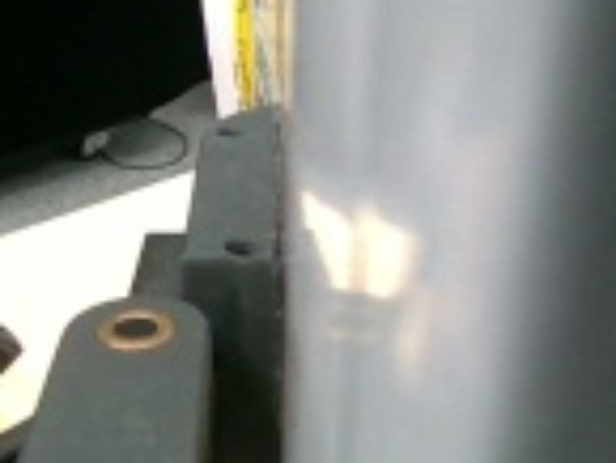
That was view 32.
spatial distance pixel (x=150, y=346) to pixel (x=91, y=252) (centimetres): 42.4
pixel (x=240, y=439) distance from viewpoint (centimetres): 9.3
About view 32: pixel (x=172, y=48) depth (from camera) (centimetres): 163.6
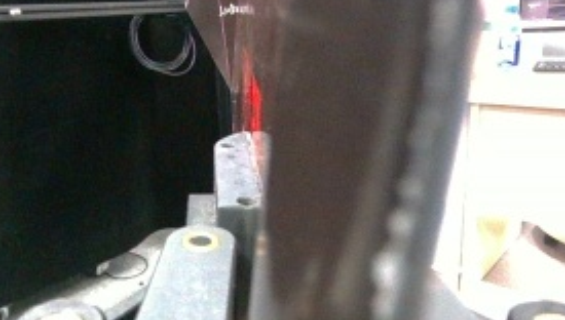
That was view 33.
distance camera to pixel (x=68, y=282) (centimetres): 152.6
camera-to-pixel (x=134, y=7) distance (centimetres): 135.1
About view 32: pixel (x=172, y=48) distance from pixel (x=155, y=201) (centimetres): 115.2
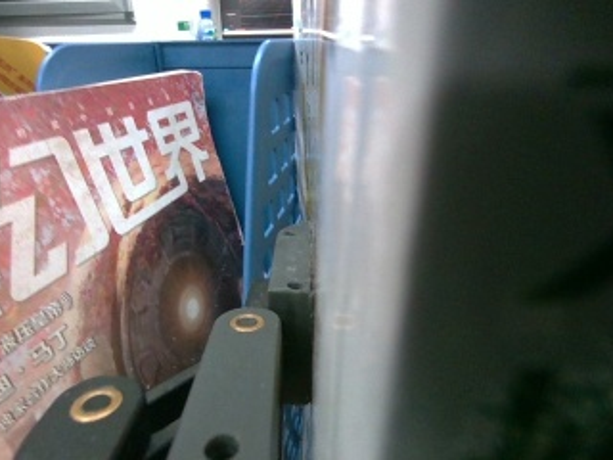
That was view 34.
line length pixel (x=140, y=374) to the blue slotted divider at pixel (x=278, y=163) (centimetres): 9.9
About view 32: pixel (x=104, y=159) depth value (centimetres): 171.0
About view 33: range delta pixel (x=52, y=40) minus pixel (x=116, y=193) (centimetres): -32.5
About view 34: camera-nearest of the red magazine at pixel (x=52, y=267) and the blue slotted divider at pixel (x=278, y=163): red magazine
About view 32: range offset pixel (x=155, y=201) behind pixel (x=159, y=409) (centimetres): 46.5
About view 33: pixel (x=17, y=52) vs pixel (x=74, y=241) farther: pixel (x=74, y=241)
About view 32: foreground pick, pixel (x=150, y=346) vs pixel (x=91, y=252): pixel (x=150, y=346)
